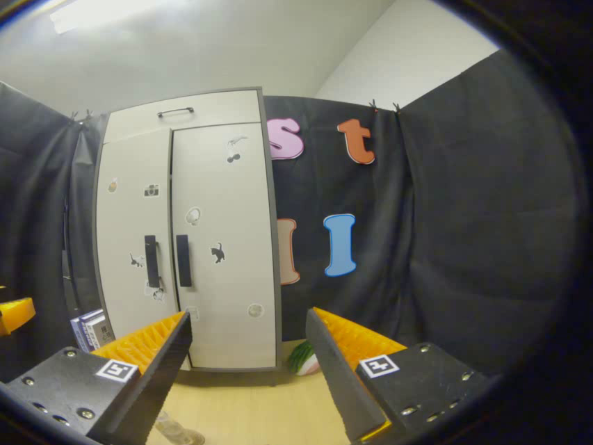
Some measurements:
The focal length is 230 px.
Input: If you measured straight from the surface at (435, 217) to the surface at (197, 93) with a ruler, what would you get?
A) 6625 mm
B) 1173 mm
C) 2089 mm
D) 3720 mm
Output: B) 1173 mm
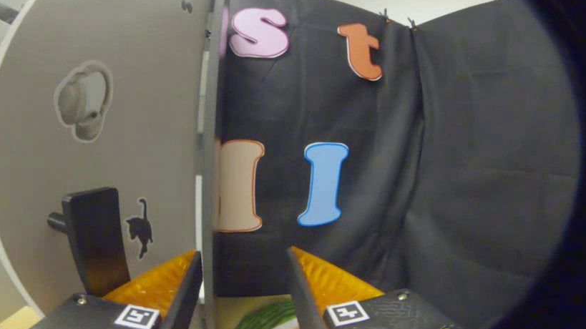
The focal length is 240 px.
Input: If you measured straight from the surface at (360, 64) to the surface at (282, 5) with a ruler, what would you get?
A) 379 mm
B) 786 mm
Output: A) 379 mm
